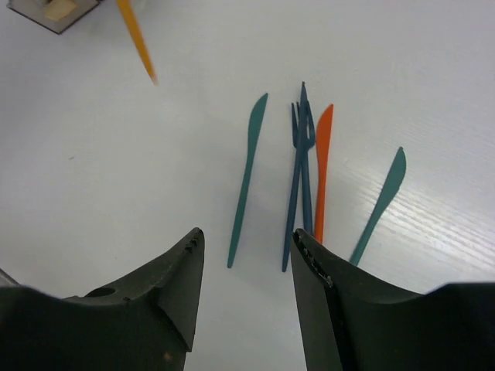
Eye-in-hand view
Query: Which side of the teal knife near x=247, y=178 is the inner side, facing the orange knife near x=322, y=165, in the image, right or left?
Result: Right.
Query: Which way would you flick the teal knife near x=247, y=178, right or left from the camera's view, to widen its gap to the orange knife near x=322, y=165?
Result: Left.
